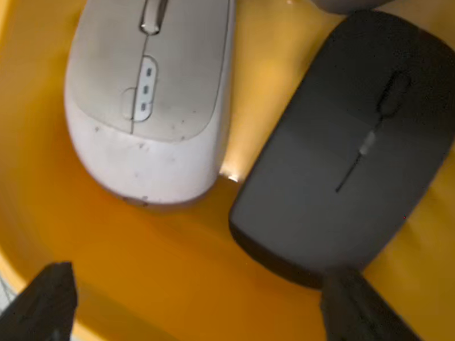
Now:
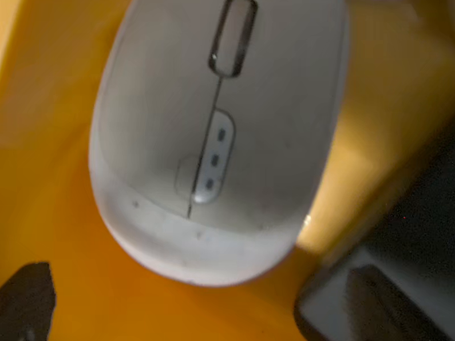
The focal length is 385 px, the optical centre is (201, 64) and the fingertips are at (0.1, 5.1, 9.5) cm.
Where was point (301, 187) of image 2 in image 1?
[208, 105]
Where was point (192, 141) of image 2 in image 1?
[130, 79]
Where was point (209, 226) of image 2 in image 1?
[147, 139]
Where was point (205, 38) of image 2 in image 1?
[136, 12]
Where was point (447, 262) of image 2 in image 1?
[315, 154]
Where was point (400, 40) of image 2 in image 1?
[286, 11]
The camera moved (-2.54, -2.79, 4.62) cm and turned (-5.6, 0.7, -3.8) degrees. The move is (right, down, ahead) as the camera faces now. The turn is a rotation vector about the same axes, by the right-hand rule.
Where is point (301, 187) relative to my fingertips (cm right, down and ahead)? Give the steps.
In image 1: (208, 105)
Lens distortion: small
Without the rotation = (208, 105) rotated by (5.6, -0.7, 3.8) degrees = (202, 67)
Shift in y = 67 - 187 = -120 px
Pixels from centre = 67 - 64 = 3 px
Depth = (focal length × move down - pixels from centre × move ahead) / shift = (385 × (-2.79) - 3 × 4.62) / (-120) = (-1074.15 - 13.86) / (-120) = -1088.01 / (-120) = 9.1 cm
Right of the camera ≈ 2.3 cm
Down from the camera ≈ 2.7 cm
From the fingertips = (right, down, depth) - fingertips = (2.3, 2.7, 9.1) - (0.1, 5.1, 9.5) = (2.2, -2.4, -0.4) cm
Would closing now pinch that exact spot? no
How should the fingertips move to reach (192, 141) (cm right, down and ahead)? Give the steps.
In image 1: (130, 79)
Lens distortion: small
Without the rotation = (130, 79) rotated by (5.6, -0.7, 3.8) degrees = (125, 36)
Shift in y = 36 - 141 = -105 px
Pixels from centre = 36 - 64 = -28 px
Depth = (focal length × move down - pixels from centre × move ahead) / shift = (385 × (-2.79) - (-28) × 4.62) / (-105) = (-1074.15 - (-129.36)) / (-105) = -944.79 / (-105) = 9.0 cm
Right of the camera = (x - centre x) × depth / focal length = (192 - 201) × 9.0 / 385 = -0.2 cm
Down from the camera = (y - centre y) × depth / focal length = (141 - 64) × 9.0 / 385 = 1.8 cm
From the fingertips = (right, down, depth) - fingertips = (-0.2, 1.8, 9.0) - (0.1, 5.1, 9.5) = (-0.3, -3.3, -0.5) cm
Would closing now pinch that exact spot? no
